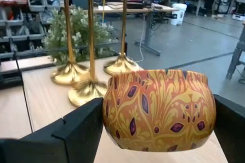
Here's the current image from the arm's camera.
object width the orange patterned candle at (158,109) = 3.5cm
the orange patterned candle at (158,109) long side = 5.5cm
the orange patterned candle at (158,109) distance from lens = 7.3cm
